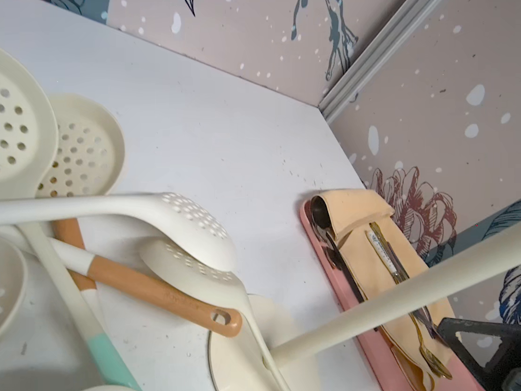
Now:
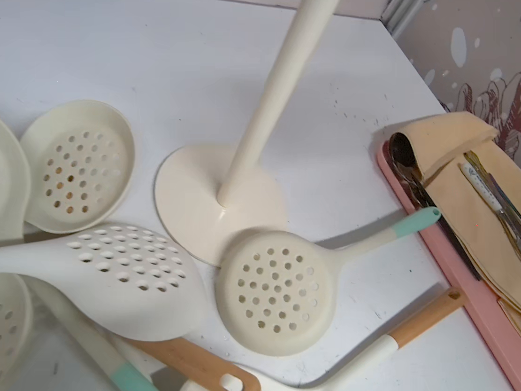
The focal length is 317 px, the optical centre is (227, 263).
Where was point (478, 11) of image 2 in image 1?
[388, 117]
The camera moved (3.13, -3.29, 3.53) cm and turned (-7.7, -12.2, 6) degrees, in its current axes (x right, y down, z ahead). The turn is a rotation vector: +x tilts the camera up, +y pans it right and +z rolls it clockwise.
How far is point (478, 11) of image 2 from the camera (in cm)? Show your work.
Match in image 1: (388, 117)
Lens distortion: small, but non-square pixels can throw off triangulation
Estimated depth ≈ 56.6 cm
